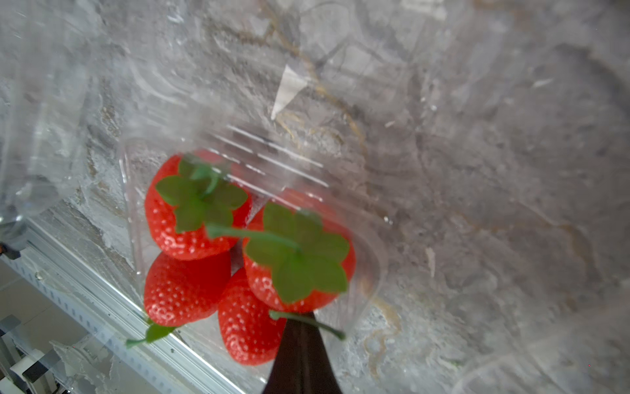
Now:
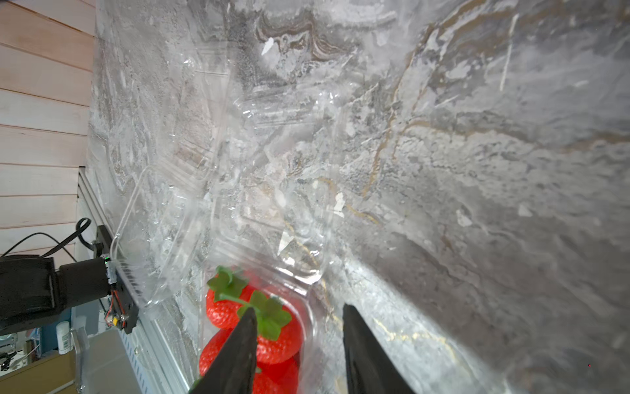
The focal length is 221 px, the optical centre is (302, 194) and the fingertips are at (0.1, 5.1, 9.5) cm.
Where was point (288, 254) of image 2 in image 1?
[296, 116]
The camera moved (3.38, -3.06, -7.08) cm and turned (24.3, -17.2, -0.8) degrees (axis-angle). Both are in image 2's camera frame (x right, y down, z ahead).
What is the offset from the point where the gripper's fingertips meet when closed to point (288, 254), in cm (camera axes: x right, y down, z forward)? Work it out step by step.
Same point in image 1: (296, 116)
Lens distortion: small
With the camera's turn undone = (296, 116) rotated by (-24.3, 17.2, 0.8) degrees = (364, 213)
Parallax in x = 364 - 288 = 76 px
Pixels from centre = 364 - 302 = 62 px
Depth = (focal length * move right - pixels from centre * move ahead) / parallax = (221 * 3.38 - 62 * (-7.08)) / 76 = (746.98 - (-438.96)) / 76 = 1185.94 / 76 = 15.6 cm
Right of the camera ~ -1.0 cm
Down from the camera ~ 4.0 cm
From the fingertips = (right, down, depth) - fingertips = (-1.0, 4.0, 15.6) - (0.1, 5.1, 9.5) = (-1.1, -1.1, 6.1) cm
If I closed now, would that point be between the fingertips? no
